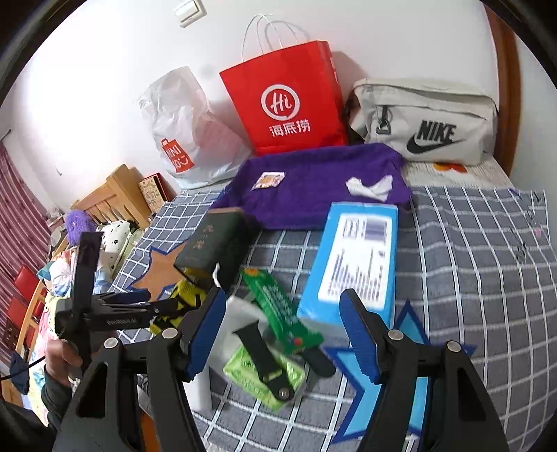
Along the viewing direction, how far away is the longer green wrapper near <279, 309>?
Approximately 0.236 m.
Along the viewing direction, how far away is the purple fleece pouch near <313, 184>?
Approximately 0.414 m.
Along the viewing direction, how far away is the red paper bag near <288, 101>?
Approximately 0.384 m.
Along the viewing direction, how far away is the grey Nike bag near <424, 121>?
Approximately 0.305 m.
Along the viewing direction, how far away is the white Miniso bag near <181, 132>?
Approximately 0.409 m.
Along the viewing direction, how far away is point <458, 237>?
Approximately 0.234 m.
